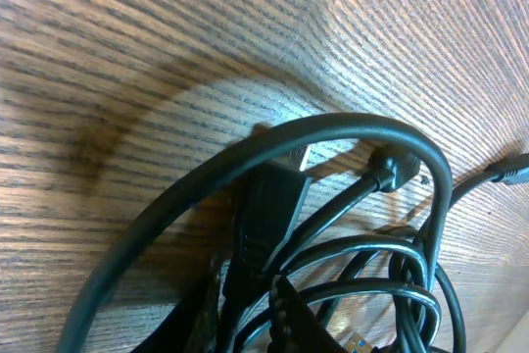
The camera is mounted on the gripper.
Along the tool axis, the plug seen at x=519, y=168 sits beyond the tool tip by 0.09 m.
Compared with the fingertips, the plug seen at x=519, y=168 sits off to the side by 0.15 m right.
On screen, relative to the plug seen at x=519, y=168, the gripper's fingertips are lower.
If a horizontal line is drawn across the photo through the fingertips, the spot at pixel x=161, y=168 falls above it.
